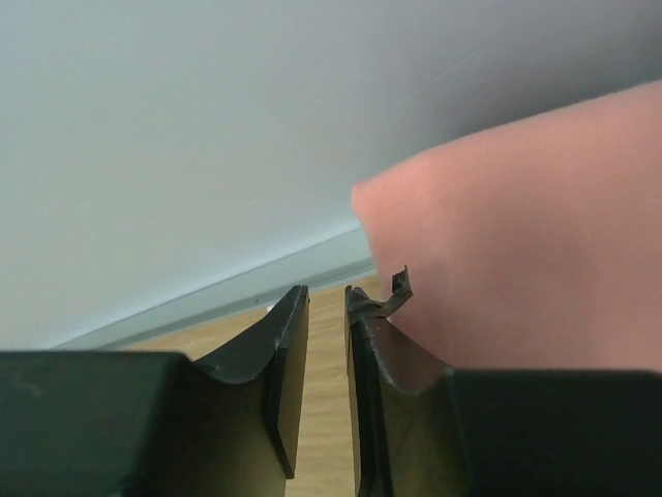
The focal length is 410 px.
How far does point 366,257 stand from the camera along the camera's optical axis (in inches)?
9.26

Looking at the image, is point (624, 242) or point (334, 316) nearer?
point (624, 242)

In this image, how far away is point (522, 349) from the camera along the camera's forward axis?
127 mm

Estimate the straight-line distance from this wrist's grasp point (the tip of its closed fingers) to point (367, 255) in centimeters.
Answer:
9.0

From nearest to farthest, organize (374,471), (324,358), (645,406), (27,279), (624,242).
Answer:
(645,406)
(374,471)
(624,242)
(324,358)
(27,279)

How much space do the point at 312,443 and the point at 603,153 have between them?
0.200m

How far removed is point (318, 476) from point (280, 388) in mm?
171

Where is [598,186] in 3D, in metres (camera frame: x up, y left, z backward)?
(0.017, -0.075, -0.113)

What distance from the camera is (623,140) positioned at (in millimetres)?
109

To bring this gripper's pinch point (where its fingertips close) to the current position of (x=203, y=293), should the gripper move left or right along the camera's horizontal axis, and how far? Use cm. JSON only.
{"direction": "left", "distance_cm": 10.3}

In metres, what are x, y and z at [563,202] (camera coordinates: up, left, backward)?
(0.013, -0.067, -0.117)

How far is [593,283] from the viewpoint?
0.388 ft

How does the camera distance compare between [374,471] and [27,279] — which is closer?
[374,471]

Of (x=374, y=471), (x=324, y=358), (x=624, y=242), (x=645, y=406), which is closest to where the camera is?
(x=645, y=406)

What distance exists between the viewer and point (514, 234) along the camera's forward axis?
123 mm

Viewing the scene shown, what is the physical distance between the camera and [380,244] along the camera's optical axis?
144 mm

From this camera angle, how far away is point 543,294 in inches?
4.85

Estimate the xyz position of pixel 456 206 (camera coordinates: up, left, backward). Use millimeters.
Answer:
(13, -39, -129)

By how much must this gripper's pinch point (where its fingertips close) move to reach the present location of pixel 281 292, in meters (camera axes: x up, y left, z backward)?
(-0.012, 0.032, -0.125)

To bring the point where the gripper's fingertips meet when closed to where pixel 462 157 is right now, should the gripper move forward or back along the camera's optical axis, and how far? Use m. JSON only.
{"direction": "back", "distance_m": 0.022}

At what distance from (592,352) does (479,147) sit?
7.1 centimetres

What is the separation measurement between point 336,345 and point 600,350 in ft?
0.458

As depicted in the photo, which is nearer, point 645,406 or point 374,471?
point 645,406

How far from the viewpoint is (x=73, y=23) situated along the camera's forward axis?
0.144 m

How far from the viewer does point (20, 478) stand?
0.029m

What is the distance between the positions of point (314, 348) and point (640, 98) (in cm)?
19.3
